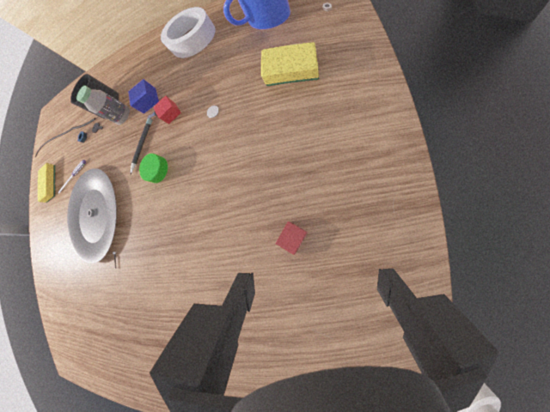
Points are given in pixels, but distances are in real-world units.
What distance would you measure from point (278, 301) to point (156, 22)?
996mm

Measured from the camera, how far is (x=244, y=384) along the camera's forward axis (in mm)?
357

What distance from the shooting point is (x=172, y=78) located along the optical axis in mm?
446

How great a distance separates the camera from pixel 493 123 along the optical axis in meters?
0.931

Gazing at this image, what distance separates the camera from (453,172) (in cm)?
97.9

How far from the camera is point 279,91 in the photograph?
1.265ft

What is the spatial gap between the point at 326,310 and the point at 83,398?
279.3 centimetres

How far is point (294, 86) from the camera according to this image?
381 mm

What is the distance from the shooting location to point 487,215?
91.6 centimetres

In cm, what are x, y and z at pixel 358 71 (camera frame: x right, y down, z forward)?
(13.0, -21.7, 35.7)

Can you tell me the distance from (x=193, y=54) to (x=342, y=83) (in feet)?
0.996

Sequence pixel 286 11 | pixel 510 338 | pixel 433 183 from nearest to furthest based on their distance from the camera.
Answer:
pixel 433 183 → pixel 286 11 → pixel 510 338

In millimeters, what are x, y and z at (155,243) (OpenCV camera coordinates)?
(-210, 65, 416)

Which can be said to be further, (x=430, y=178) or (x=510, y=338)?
(x=510, y=338)

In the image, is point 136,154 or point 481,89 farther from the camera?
point 481,89

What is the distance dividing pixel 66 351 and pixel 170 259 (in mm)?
544

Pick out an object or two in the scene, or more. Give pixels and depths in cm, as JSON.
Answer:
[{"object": "nut", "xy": [328, 7], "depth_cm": 37.3}, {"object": "sponge", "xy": [290, 64], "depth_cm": 35.0}, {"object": "cylinder", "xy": [153, 168], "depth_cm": 40.0}, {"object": "block", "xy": [291, 238], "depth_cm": 34.3}, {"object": "coin", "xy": [212, 112], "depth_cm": 40.9}, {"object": "pen", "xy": [140, 143], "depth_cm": 43.5}]

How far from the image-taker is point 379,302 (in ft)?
1.054
